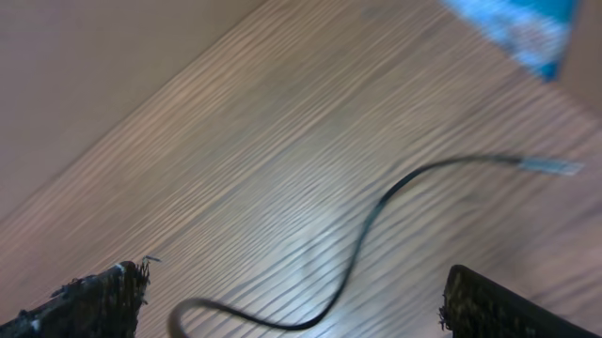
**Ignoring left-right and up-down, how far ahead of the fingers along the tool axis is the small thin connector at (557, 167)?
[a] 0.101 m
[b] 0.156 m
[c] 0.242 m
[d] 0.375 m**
[b] 0.156 m

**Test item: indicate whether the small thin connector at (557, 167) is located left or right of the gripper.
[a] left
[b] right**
[b] right

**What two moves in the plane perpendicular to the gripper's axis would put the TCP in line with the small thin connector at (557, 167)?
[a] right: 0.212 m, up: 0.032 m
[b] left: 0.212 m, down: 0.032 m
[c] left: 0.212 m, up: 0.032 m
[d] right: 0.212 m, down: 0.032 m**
[d] right: 0.212 m, down: 0.032 m

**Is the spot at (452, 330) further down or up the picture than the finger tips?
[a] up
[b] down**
[b] down

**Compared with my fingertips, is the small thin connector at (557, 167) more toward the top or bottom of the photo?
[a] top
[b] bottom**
[a] top

